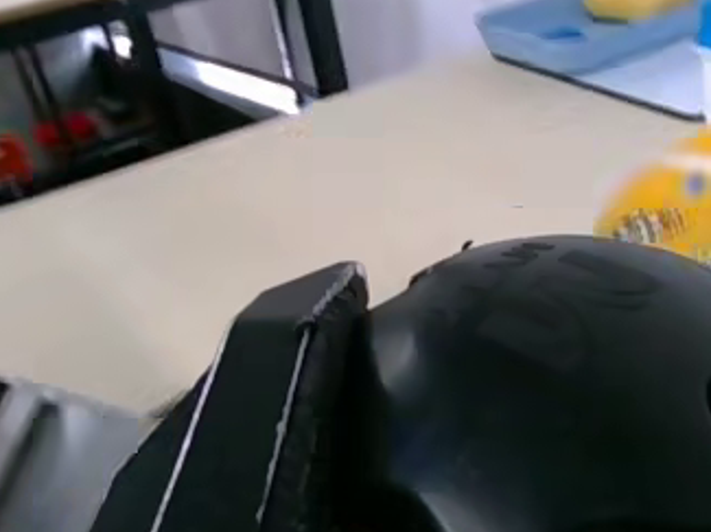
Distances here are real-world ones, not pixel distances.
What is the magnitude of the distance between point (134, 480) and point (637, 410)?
3.9 cm

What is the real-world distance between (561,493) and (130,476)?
3.3cm

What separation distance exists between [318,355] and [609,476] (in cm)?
2.6

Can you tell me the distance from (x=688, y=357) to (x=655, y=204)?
19.3 centimetres

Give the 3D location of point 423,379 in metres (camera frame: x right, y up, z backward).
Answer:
(0.006, -0.010, -0.075)

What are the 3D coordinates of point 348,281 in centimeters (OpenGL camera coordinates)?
(0.0, -0.2, -9.1)

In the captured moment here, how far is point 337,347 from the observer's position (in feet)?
0.270

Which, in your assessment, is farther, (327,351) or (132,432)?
(132,432)

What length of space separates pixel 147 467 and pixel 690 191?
210 mm

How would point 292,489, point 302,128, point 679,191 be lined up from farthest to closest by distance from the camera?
point 302,128 > point 679,191 > point 292,489

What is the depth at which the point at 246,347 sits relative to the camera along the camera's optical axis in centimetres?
7.5

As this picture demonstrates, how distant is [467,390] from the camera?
0.236 ft

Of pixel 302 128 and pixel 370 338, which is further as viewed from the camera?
pixel 302 128

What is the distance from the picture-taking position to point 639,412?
2.63 inches

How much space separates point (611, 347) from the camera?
0.071 meters

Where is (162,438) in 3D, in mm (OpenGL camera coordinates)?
(-15, -13, -69)

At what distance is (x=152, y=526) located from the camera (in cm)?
6.3

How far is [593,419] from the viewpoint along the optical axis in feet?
0.220

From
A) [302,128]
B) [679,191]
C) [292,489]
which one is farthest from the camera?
[302,128]

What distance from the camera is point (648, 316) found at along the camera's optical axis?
0.239 ft

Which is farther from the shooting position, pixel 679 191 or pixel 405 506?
pixel 679 191

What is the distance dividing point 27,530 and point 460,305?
230mm

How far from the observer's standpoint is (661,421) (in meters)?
0.066
